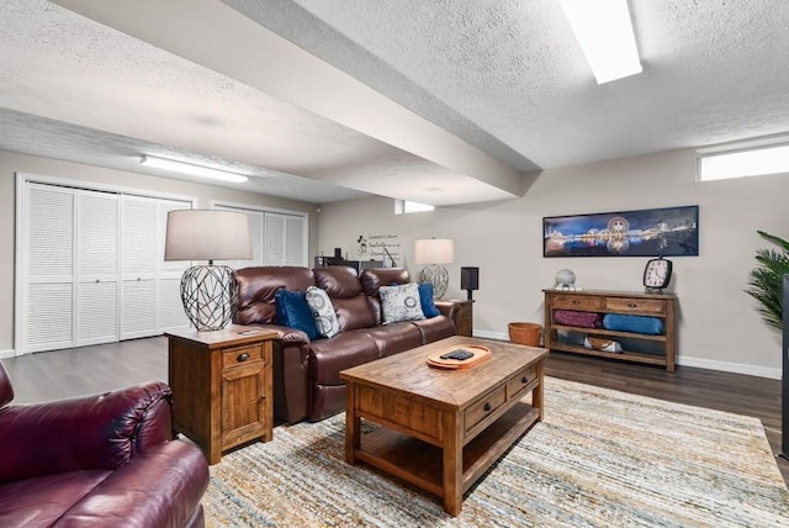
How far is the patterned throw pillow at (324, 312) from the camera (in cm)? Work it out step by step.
Edge pixels: (311, 286), (331, 337)
Actual span across the line of sight ≈ 43.0 cm
Apparent span = √((331 − 311)² + (337 − 286)²) = 55 px
Focal length ≈ 370 px
Distance = focal length × actual span / apparent span = 370 × 43.0 / 55 = 289.3 cm
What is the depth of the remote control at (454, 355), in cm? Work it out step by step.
Edge pixels: (439, 355), (473, 355)
Actual span across the line of sight ≈ 20.9 cm
Apparent span = 473 − 439 = 34 px
Distance = focal length × actual span / apparent span = 370 × 20.9 / 34 = 227.4 cm
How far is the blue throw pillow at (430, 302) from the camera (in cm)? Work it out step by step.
Edge pixels: (423, 282), (432, 318)
Actual span across the line of sight ≈ 39.6 cm
Apparent span = √((432 − 423)² + (318 − 282)²) = 37 px
Distance = focal length × actual span / apparent span = 370 × 39.6 / 37 = 396.0 cm
